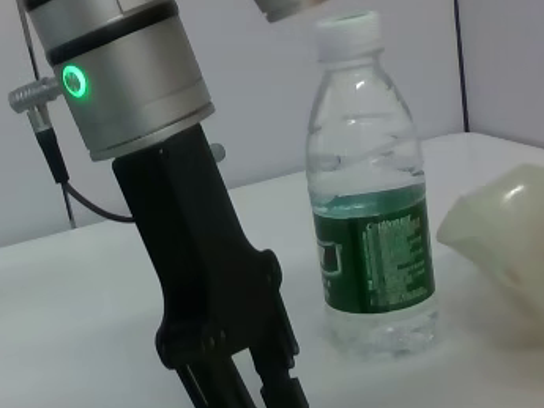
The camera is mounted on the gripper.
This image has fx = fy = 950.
[INFO] the bottle at (365, 152) grasp width (cm): 5.8
[INFO] the bottle at (365, 152) tip-to-tip length (cm): 17.8
[INFO] the bottle at (365, 152) depth (from camera) (cm): 47.6
